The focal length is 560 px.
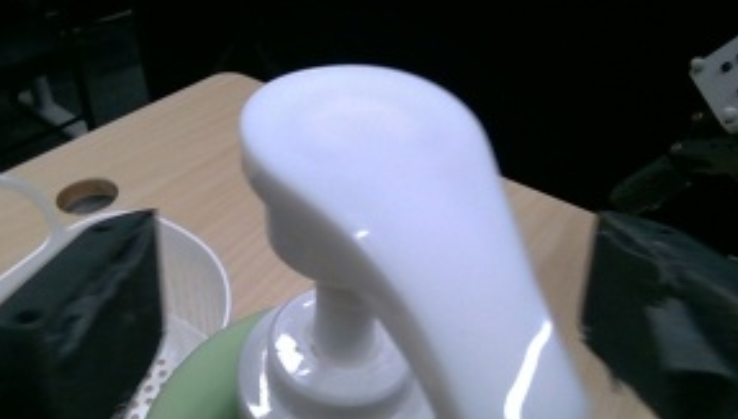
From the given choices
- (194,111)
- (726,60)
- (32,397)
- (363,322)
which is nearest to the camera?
(32,397)

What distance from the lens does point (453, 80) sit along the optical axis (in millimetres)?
1340

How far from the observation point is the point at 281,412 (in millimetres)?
88

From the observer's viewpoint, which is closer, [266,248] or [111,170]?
[266,248]

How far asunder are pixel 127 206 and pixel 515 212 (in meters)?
0.321

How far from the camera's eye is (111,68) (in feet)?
6.478

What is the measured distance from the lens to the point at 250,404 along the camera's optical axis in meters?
0.089

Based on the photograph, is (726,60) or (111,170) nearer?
(726,60)

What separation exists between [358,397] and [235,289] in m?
0.313

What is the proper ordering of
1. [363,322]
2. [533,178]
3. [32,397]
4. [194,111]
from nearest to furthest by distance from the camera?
[32,397] → [363,322] → [194,111] → [533,178]

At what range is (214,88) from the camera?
0.604 m

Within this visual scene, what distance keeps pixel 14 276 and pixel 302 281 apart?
0.190 meters

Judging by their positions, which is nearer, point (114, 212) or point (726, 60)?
point (726, 60)

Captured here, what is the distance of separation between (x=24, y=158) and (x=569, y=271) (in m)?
1.551

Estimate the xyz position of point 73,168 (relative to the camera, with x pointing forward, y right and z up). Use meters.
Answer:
(0.475, -0.262, 0.037)

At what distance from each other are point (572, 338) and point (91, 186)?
15.46 inches

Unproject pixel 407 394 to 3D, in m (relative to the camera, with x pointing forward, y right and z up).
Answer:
(0.089, 0.006, -0.029)

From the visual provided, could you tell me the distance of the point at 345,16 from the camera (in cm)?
138.9

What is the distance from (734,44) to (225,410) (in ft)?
0.877

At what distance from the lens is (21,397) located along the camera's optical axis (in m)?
0.060

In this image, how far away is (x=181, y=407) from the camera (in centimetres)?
11.4

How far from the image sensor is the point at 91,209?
1.435ft

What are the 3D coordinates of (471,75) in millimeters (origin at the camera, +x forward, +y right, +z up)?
(1307, 234, 308)
